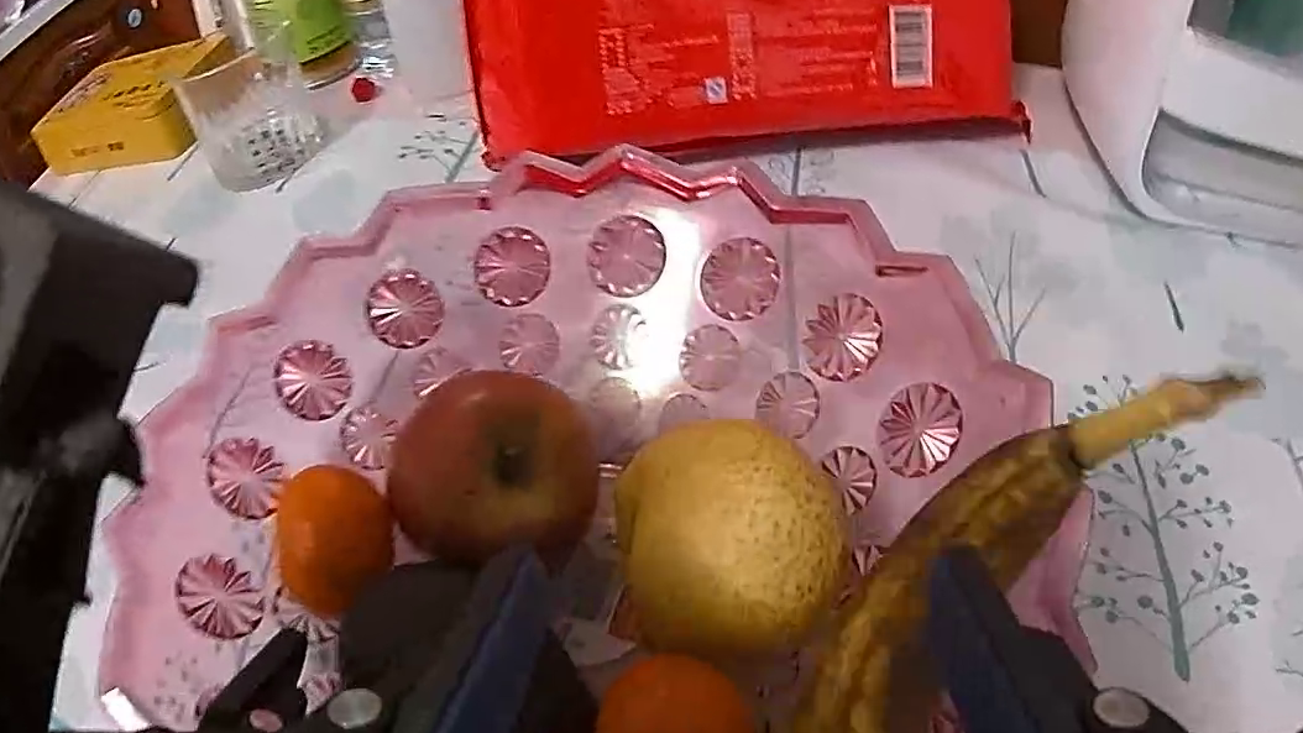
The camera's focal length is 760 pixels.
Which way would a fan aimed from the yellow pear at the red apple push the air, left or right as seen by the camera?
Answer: Left.
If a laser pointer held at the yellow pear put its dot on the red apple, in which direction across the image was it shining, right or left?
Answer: Left.
